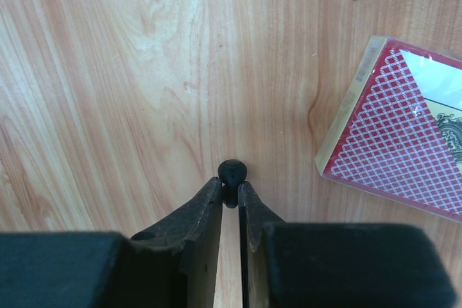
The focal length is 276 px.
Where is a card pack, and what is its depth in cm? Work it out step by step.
Position in the image: (420, 154)
Edges: (408, 205), (456, 60)
Size in the image = sqrt((456 - 408)^2 + (205 - 60)^2) = 153 px
True size: about 6.6 cm
Depth = focal length * true size / size in the image = 276 * 6.6 / 153 = 11.9 cm
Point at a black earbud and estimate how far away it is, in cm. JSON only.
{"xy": [232, 172], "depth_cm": 14.8}
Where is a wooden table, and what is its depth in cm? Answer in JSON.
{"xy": [100, 97], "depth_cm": 14.8}
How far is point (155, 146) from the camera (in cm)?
15.7
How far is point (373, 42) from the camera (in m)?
0.118
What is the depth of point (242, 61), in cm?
13.3
